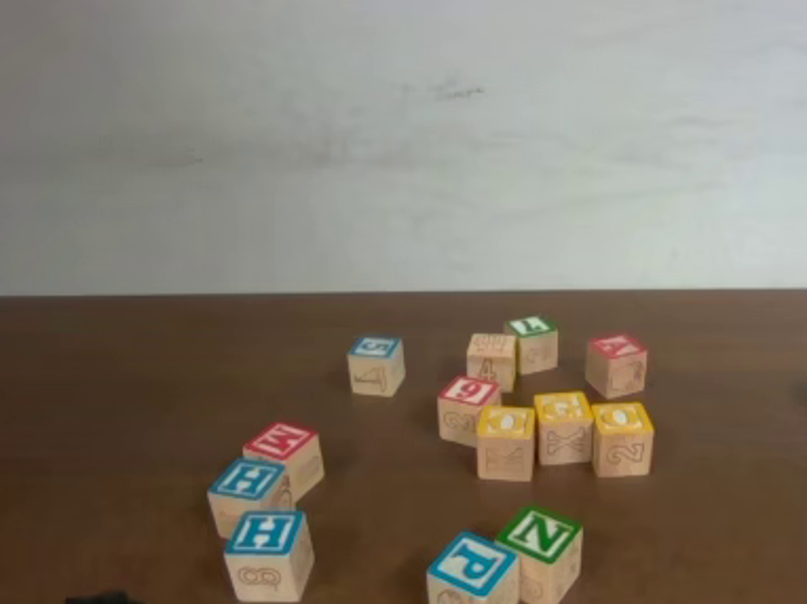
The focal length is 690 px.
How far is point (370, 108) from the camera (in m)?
0.55
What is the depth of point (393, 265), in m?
0.62
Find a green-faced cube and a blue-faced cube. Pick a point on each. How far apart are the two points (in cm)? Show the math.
Green-faced cube: at (541, 535), depth ≈ 30.9 cm
Blue-faced cube: at (476, 569), depth ≈ 29.2 cm
Offset in the image plane ≈ 3.1 cm
Depth offset = 30.9 - 29.2 = 1.7 cm
Distance = √(offset in the image plane² + depth offset²) = √(3.1² + 1.7²) = 3.5 cm
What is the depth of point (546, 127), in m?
0.55
